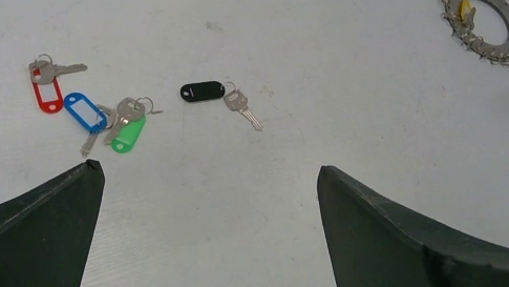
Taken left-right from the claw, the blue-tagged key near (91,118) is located five inches to the left.
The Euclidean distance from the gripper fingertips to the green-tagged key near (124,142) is ten inches.
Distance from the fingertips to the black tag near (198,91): eleven inches.
